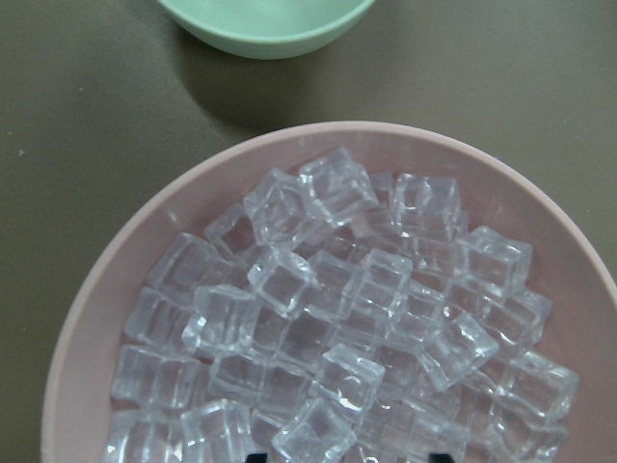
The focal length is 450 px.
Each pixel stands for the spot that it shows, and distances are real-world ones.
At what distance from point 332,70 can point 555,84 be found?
0.447 feet

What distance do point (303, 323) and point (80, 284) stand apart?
0.421 ft

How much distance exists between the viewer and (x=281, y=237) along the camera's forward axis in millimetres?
182

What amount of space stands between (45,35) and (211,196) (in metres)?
0.168

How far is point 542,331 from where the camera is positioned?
19.2 centimetres

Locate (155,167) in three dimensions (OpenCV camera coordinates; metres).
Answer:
(-0.085, -0.035, 0.246)

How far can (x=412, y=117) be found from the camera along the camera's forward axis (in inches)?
10.24

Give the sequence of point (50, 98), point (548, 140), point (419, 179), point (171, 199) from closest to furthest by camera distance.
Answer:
point (171, 199), point (419, 179), point (50, 98), point (548, 140)

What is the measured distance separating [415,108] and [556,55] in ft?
0.314

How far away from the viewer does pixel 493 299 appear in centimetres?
19.3

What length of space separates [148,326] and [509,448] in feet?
0.526

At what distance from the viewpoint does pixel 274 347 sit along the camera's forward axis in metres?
0.188

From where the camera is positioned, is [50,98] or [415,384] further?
[50,98]

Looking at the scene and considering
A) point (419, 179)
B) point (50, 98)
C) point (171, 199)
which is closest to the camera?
point (171, 199)

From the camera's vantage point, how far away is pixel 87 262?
0.239 meters

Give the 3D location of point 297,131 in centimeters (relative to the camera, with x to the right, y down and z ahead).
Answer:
(-0.4, -3.5, 15.7)

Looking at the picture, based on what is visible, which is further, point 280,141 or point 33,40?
point 33,40

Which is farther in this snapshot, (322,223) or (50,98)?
(50,98)

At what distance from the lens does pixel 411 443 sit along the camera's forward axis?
19.6cm

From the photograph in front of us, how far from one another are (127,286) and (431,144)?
0.122m

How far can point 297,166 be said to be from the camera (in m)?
0.173

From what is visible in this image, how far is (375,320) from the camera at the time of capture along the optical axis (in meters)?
0.195

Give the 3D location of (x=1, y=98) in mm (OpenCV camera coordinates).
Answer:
(-169, -72, 243)
